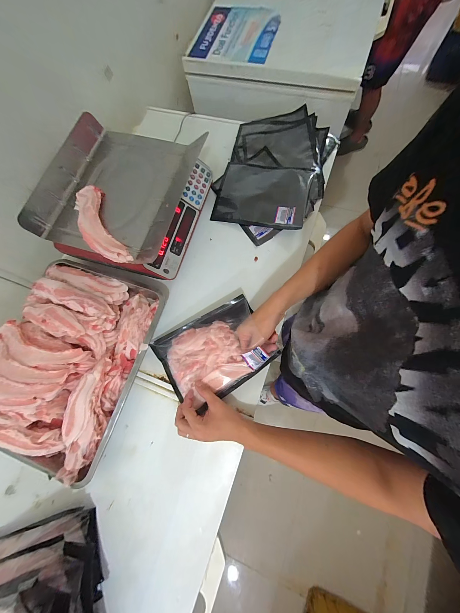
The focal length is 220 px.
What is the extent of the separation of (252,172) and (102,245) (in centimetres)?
44.8

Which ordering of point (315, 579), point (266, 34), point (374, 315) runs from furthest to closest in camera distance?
point (315, 579) → point (266, 34) → point (374, 315)

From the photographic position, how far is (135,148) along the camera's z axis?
1.787 ft

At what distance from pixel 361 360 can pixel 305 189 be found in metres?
0.508

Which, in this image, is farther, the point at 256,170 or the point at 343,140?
the point at 343,140

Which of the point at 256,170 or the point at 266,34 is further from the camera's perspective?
the point at 266,34

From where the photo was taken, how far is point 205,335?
20.08 inches

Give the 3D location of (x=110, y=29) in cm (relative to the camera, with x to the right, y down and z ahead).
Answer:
(-44.6, -103.6, 82.4)

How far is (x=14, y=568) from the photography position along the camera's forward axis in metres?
0.387

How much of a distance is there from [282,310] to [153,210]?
37.7 cm

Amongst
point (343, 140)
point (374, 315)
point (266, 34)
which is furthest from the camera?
point (343, 140)

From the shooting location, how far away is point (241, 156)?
0.647 metres

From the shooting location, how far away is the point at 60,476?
1.454 ft

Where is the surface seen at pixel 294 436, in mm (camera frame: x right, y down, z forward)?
(121, 245, 417)

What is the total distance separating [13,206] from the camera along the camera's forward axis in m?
0.564

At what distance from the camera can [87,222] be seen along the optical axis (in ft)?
1.657

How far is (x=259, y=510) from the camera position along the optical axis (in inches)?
55.22

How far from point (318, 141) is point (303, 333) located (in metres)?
0.560

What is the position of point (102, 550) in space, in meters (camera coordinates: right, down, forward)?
(-0.249, 0.475, 0.430)

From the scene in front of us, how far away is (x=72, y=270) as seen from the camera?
1.823 feet

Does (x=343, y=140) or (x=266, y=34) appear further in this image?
(x=343, y=140)

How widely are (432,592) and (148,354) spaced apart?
2121 mm

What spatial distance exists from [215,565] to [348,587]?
1405 millimetres
